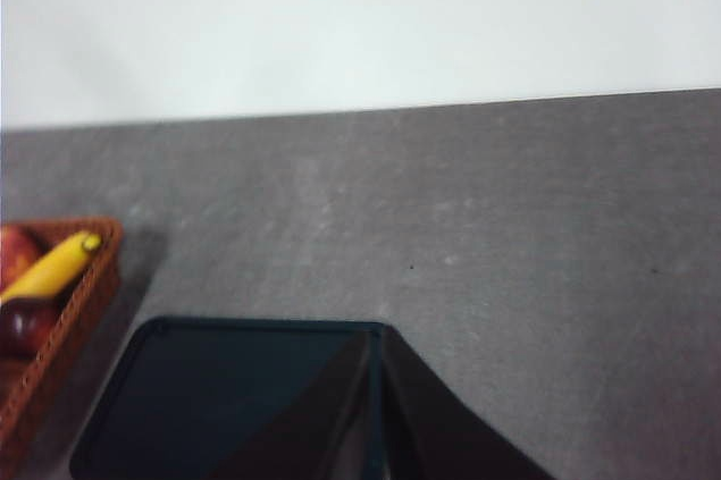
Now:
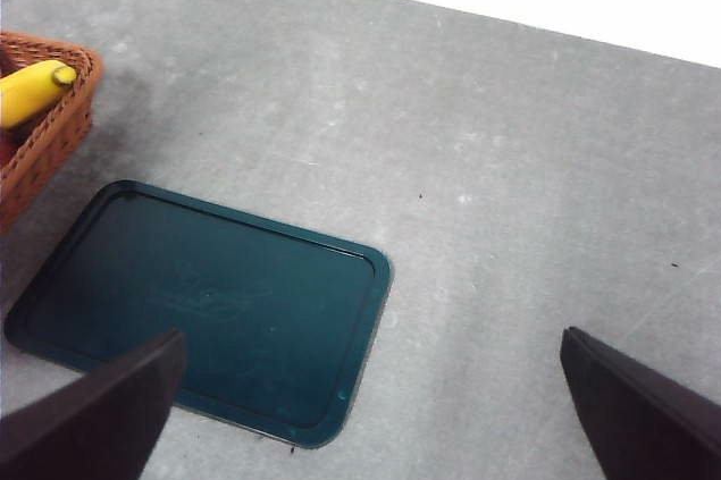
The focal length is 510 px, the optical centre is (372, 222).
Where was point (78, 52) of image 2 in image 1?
[101, 221]
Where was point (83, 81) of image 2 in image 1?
[107, 243]
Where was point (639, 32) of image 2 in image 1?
[569, 83]
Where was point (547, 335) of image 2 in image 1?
[553, 362]
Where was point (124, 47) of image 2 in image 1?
[138, 208]
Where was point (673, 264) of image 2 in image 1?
[653, 270]
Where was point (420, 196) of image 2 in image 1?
[411, 267]
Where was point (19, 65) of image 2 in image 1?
[54, 243]
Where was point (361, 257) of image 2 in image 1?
[370, 332]
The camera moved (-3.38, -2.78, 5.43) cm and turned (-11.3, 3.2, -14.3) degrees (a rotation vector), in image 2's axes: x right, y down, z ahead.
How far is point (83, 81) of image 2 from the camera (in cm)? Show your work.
Match in image 1: (107, 243)
Lens distortion: small
Corrected for the turn = (107, 243) rotated by (11.3, -3.2, 14.3) degrees = (79, 68)
Shift in y = 68 - 81 = -13 px
Pixels from centre = 68 - 222 = -154 px
Depth = (focal length * move down - pixels from centre * move ahead) / shift = (510 * (-2.78) - (-154) * 5.43) / (-13) = (-1417.8 - (-836.22)) / (-13) = -581.58 / (-13) = 44.7 cm
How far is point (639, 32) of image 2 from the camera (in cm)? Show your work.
Match in image 1: (569, 83)
Lens distortion: small
Corrected for the turn = (569, 83) rotated by (11.3, -3.2, 14.3) degrees = (591, 27)
Shift in x = 591 - 639 = -48 px
Pixels from centre = 591 - 372 = 219 px
Depth = (focal length * move right - pixels from centre * move ahead) / shift = (510 * (-3.38) - 219 * 5.43) / (-48) = (-1723.8 - 1189.17) / (-48) = -2912.97 / (-48) = 60.7 cm
